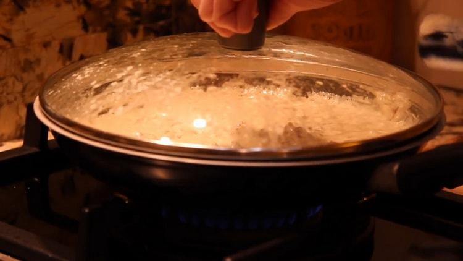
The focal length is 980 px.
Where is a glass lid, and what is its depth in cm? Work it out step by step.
Position in the image: (240, 98)
Opposite edges: (39, 94), (441, 104)
Size in pixels = sqrt((441 - 39)^2 + (104 - 94)^2) = 402 px
True size: about 30.8 cm
Distance from the camera = focal length * true size / size in pixels = 980 * 30.8 / 402 = 75.1 cm
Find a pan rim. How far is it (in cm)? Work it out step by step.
Position in the image: (237, 162)
Opposite edges: (36, 115), (431, 137)
Size in pixels = sqrt((431 - 36)^2 + (137 - 115)^2) = 396 px
True size: about 25.2 cm
Distance from the camera = focal length * true size / size in pixels = 980 * 25.2 / 396 = 62.4 cm
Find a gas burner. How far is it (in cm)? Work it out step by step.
Position in the image: (239, 217)
Opposite edges: (162, 216), (316, 214)
Size in pixels = sqrt((316 - 162)^2 + (216 - 214)^2) = 154 px
True size: about 10.7 cm
Distance from the camera = focal length * true size / size in pixels = 980 * 10.7 / 154 = 68.1 cm
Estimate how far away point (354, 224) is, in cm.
71.8
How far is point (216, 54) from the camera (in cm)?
79.3
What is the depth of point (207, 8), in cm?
67.4
